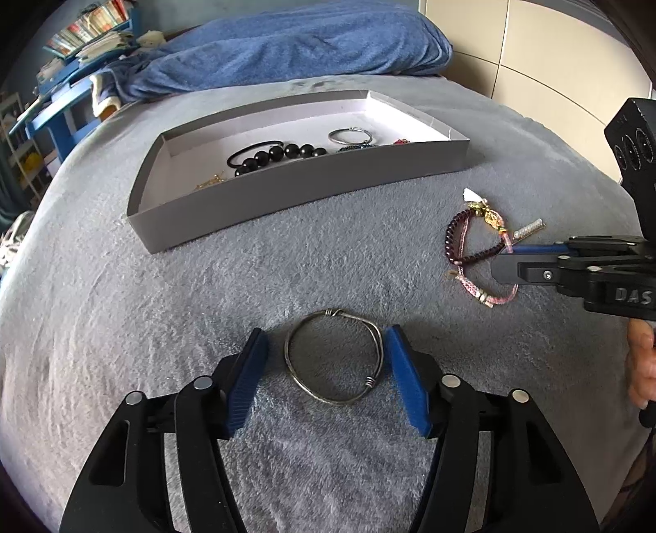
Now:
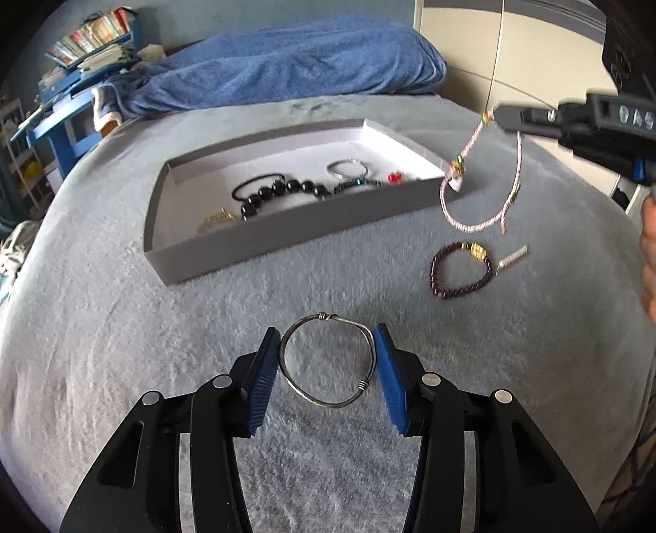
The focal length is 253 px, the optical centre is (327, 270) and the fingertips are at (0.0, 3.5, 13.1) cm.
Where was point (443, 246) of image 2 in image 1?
[455, 213]
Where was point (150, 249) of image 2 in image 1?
[134, 213]
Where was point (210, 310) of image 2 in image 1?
[195, 278]
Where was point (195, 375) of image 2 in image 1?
[175, 350]
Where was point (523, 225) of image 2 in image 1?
[535, 201]
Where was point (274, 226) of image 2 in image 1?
[268, 185]
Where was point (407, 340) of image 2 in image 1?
[417, 313]
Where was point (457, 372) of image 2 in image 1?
[475, 348]
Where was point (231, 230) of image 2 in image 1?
[218, 188]
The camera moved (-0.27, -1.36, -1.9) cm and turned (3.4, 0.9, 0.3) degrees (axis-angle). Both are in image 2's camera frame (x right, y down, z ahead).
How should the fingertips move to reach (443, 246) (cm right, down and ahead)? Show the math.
Match in image 1: (455, 213)
Lens distortion: too large to triangulate
Depth by eye ≈ 19.8 cm
Right of the camera ≈ 9.8 cm
Down from the camera ≈ -2.0 cm
Offset = (right, down, depth) − fingertips = (9.8, -2.0, 19.8) − (0.0, 3.5, 13.1) = (9.8, -5.5, 6.7) cm
Between the fingers? no
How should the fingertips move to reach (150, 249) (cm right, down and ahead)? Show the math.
Match in image 1: (134, 213)
Lens distortion: too large to triangulate
Depth by eye ≈ 14.8 cm
Right of the camera ≈ -12.7 cm
Down from the camera ≈ -1.5 cm
Offset = (right, down, depth) − fingertips = (-12.7, -1.5, 14.8) − (0.0, 3.5, 13.1) = (-12.7, -5.0, 1.7) cm
Between the fingers? no
